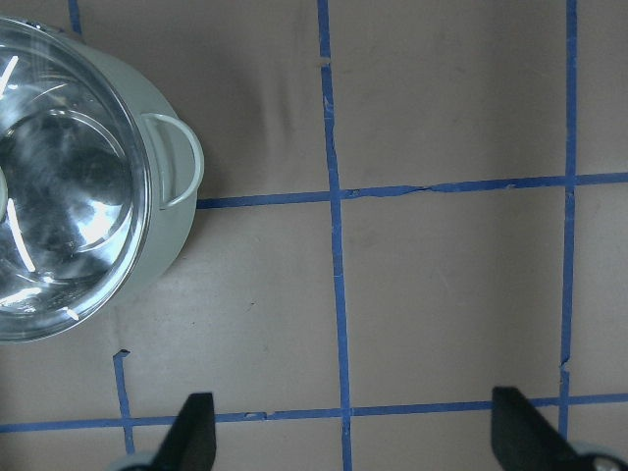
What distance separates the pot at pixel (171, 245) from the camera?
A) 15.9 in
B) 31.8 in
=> A
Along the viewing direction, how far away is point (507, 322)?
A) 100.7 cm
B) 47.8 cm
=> B
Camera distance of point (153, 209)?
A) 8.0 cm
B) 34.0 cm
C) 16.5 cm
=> B
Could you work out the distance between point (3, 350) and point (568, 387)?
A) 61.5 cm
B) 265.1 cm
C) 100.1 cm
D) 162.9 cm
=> A
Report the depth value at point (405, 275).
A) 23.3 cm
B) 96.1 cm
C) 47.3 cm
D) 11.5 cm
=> C
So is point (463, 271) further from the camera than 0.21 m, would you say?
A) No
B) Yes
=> B
